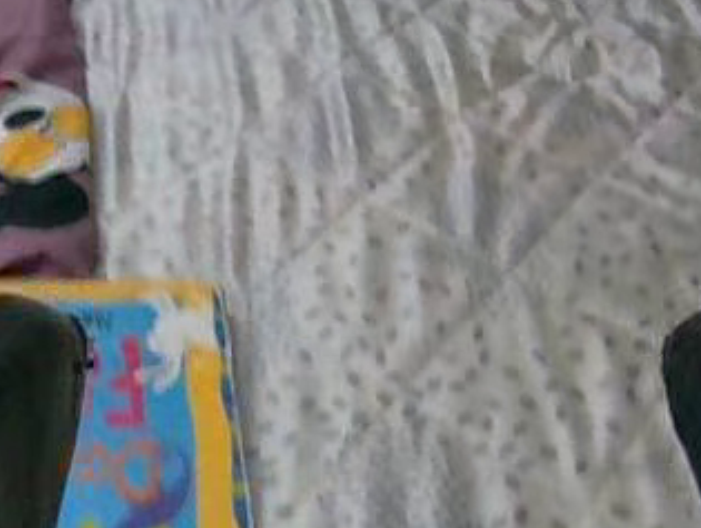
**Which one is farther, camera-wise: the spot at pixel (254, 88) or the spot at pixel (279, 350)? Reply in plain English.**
Of the pair the spot at pixel (254, 88) and the spot at pixel (279, 350), the one farther out is the spot at pixel (254, 88).

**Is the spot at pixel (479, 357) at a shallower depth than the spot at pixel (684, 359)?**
No

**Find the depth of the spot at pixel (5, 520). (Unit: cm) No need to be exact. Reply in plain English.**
The estimated depth of the spot at pixel (5, 520) from the camera is 8 cm.

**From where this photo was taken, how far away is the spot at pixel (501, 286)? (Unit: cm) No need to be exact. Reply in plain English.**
The spot at pixel (501, 286) has a depth from the camera of 46 cm.

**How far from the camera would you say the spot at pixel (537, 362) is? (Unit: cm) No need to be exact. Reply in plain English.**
The estimated depth of the spot at pixel (537, 362) from the camera is 43 cm.

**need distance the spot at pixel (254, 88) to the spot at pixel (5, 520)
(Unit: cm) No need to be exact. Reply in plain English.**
In the real scene, the spot at pixel (254, 88) and the spot at pixel (5, 520) are separated by 52 cm, point to point.

